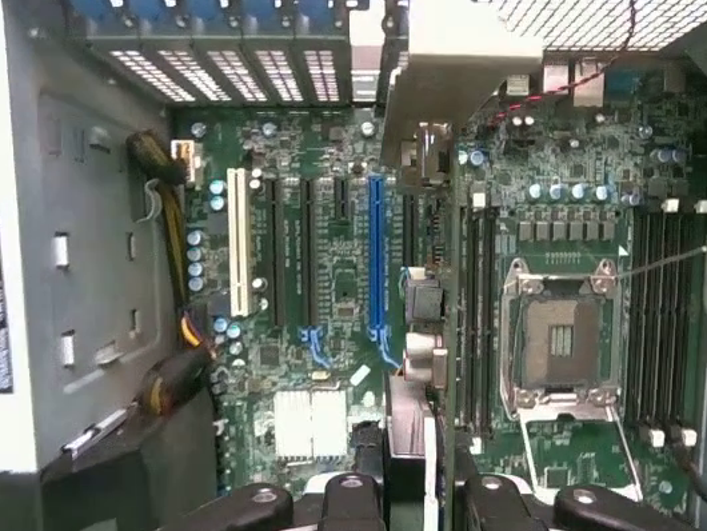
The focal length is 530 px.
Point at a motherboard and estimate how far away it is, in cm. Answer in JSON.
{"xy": [311, 255], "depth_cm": 31.7}
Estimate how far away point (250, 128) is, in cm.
31.3
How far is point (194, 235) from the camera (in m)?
0.310
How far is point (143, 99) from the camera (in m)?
0.273
